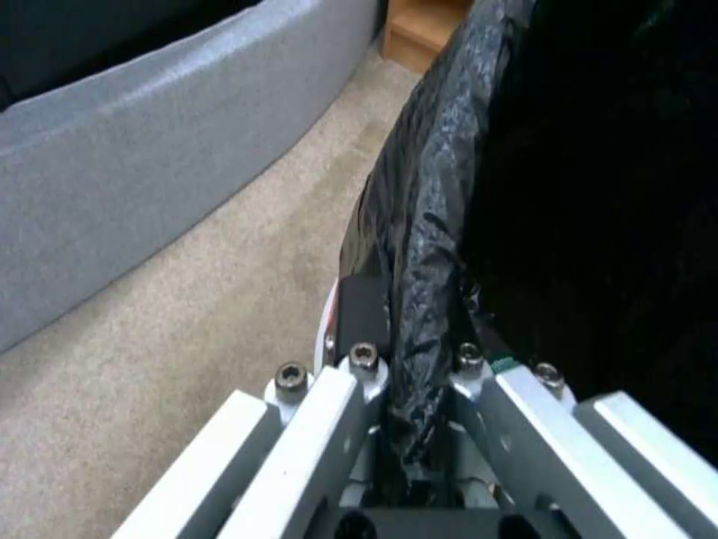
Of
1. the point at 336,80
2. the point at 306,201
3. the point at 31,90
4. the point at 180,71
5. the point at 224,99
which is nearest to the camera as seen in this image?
the point at 31,90

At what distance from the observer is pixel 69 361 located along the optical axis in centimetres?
41.5

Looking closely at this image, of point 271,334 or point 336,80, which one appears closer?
point 271,334

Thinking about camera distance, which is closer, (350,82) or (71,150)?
(71,150)

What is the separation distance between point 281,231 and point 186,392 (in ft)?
0.72

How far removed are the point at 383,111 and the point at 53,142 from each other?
1.818 feet

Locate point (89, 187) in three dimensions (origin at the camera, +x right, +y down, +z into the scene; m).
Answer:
(-0.296, -0.067, 0.397)

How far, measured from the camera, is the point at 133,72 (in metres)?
0.40

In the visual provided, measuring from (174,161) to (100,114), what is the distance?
96 millimetres

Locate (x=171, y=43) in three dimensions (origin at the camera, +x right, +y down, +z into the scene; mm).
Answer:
(-224, -202, 434)

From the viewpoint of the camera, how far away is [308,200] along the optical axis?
59.7 centimetres

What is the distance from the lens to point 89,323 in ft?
1.44

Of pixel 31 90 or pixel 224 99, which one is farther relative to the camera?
pixel 224 99

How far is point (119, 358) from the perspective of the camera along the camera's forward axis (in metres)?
0.42

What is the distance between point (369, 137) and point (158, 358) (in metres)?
0.47

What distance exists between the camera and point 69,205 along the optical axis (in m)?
0.39

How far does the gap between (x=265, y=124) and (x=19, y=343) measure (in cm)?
37.1

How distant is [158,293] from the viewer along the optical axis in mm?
475

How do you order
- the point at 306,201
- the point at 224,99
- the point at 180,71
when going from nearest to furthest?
the point at 180,71, the point at 224,99, the point at 306,201

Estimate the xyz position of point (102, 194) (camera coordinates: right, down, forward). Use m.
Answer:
(-0.291, -0.064, 0.411)

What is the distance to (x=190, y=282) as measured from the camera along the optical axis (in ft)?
1.61

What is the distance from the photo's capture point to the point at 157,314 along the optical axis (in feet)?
1.51

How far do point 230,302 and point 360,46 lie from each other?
522mm
